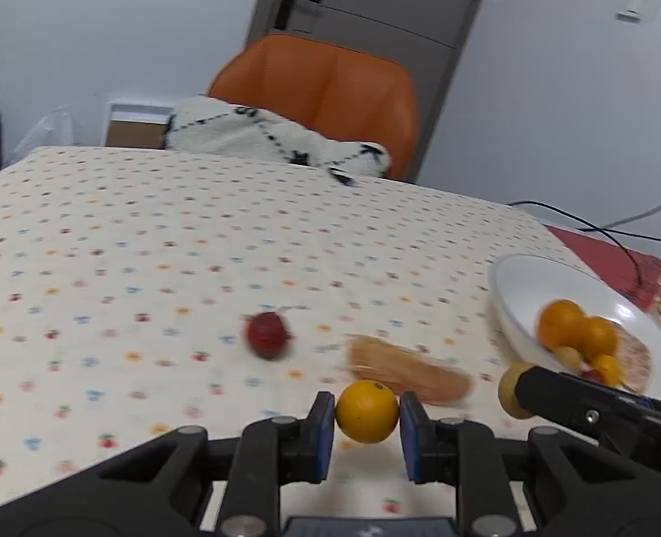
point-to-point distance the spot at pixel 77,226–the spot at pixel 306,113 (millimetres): 746
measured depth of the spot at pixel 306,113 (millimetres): 955
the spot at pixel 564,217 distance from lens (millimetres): 1117
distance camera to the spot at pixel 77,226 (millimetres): 298
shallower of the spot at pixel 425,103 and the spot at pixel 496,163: spot at pixel 496,163
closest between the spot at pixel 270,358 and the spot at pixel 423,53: spot at pixel 270,358
